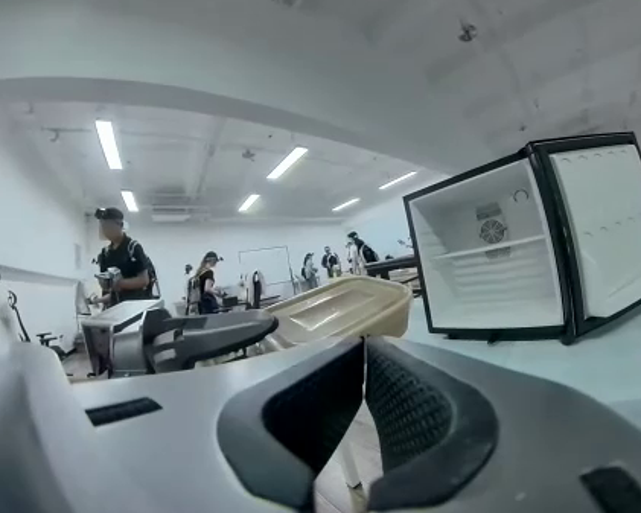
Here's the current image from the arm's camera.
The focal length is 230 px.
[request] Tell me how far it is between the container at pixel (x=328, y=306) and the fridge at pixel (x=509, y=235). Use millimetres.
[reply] Approx. 684 mm.
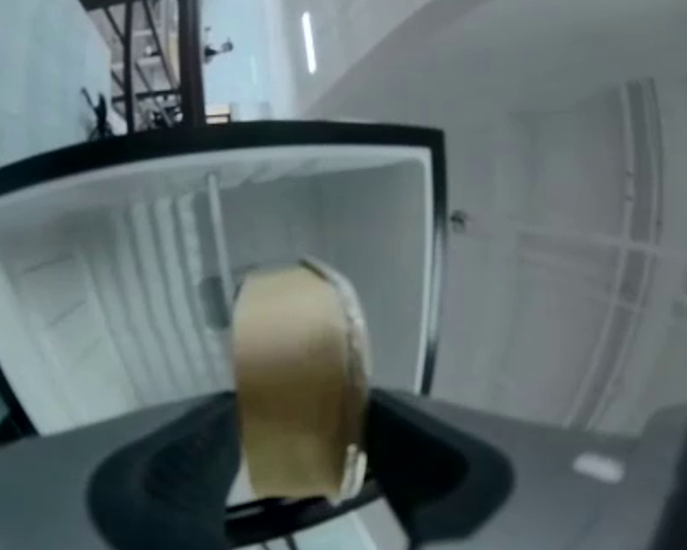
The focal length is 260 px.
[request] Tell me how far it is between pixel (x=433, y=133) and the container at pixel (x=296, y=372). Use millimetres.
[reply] Approx. 246 mm.
